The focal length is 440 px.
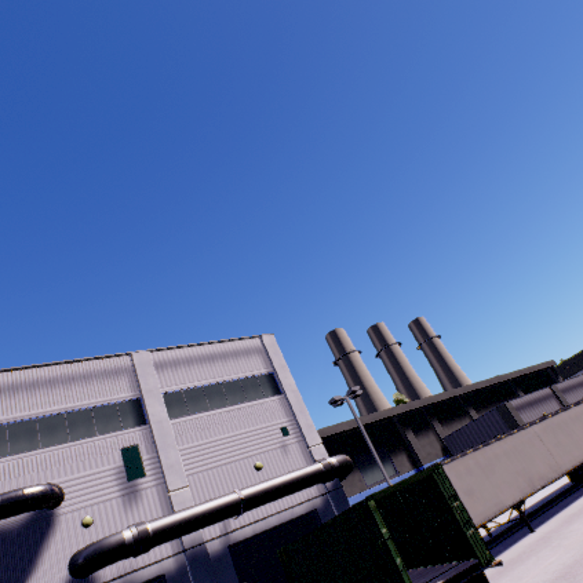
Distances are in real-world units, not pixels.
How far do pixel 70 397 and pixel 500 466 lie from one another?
20358 mm

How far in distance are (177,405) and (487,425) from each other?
2893cm

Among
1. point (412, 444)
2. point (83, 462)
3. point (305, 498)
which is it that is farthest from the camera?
point (412, 444)

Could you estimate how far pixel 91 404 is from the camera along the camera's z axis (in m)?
20.7

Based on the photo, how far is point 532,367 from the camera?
56439 mm

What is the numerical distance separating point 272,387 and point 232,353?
3.14m

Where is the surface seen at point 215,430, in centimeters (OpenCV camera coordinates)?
(-397, 740, 2254)

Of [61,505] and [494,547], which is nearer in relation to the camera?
[61,505]

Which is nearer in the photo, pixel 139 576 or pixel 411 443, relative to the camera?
pixel 139 576

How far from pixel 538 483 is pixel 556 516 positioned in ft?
4.99

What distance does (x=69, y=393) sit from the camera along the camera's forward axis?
20.6 m

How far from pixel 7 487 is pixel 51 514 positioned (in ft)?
6.83

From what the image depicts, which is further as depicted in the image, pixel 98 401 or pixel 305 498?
pixel 305 498

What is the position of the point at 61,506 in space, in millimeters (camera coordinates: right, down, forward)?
(-9483, 8952, 17530)

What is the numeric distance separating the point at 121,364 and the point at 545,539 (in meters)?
20.3

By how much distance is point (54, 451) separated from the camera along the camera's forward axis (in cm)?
1873

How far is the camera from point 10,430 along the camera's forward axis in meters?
18.6

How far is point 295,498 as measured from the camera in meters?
22.1

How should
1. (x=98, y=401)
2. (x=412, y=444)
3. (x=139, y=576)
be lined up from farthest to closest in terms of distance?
(x=412, y=444), (x=98, y=401), (x=139, y=576)

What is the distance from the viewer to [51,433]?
19260 mm

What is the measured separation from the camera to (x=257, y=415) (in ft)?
79.3

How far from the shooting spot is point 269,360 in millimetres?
26919

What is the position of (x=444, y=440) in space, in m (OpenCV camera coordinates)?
(14.85, 14.77, 42.42)
